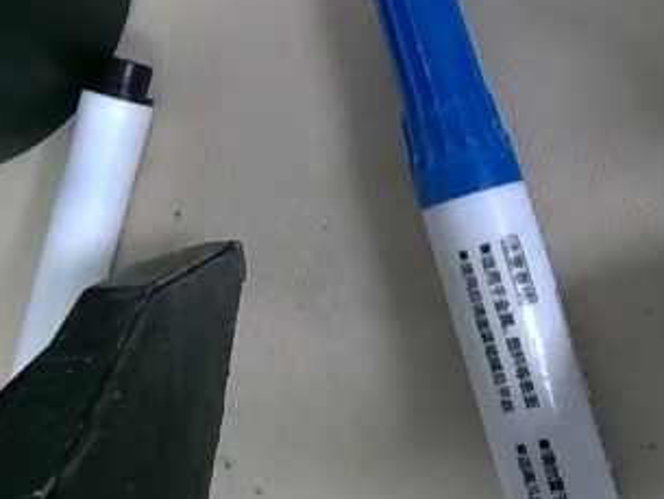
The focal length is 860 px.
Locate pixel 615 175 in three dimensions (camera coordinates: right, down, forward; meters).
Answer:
(0.037, -0.009, 0.108)

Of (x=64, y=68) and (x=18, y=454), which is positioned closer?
(x=18, y=454)

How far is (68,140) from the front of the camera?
5.32 inches

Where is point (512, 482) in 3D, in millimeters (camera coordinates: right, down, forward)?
(22, 28, 106)

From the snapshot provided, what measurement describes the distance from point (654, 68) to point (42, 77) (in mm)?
83

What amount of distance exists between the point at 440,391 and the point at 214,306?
0.037 m

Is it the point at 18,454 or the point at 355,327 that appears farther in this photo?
the point at 355,327

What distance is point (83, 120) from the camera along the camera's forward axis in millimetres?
127

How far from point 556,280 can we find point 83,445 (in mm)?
67

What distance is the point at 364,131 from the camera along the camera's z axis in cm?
12.1

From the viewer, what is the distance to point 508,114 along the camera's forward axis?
0.372ft

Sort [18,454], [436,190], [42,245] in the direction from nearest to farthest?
[18,454], [436,190], [42,245]

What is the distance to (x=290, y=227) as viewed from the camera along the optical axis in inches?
4.89

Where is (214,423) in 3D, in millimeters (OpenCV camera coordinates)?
(-12, 18, 95)

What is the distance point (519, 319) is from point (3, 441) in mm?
59

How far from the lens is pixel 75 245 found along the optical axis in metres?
0.129

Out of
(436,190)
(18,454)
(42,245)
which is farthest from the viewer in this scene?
(42,245)

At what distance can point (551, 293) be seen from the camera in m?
0.104

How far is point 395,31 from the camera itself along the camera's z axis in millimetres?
108

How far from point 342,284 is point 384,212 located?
12 mm

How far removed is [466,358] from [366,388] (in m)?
0.019

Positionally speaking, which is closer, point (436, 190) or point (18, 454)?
point (18, 454)

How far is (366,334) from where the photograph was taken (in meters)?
0.121
